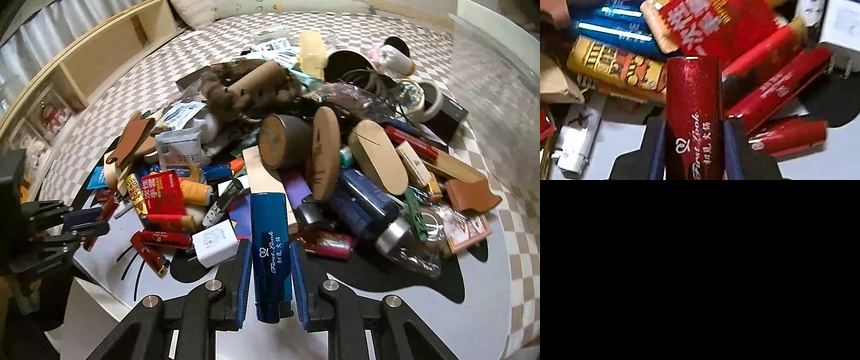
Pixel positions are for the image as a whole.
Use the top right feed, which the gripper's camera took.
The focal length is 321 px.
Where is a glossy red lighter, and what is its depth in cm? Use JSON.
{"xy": [694, 148], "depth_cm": 10.8}
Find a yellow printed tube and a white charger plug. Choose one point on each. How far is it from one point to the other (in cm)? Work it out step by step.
Yellow printed tube: pixel (617, 62), depth ≈ 16.6 cm
White charger plug: pixel (847, 28), depth ≈ 17.6 cm
Offset across the image ≈ 13.3 cm
Depth offset = 17.6 - 16.6 = 1.0 cm
Straight-line distance = sqrt(offset across the image^2 + depth offset^2) = sqrt(13.3^2 + 1.0^2) = 13.3 cm
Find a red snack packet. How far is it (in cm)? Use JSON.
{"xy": [716, 12], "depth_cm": 17.6}
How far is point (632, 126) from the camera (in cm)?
17.2
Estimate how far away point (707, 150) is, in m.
0.108
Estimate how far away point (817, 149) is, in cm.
16.6
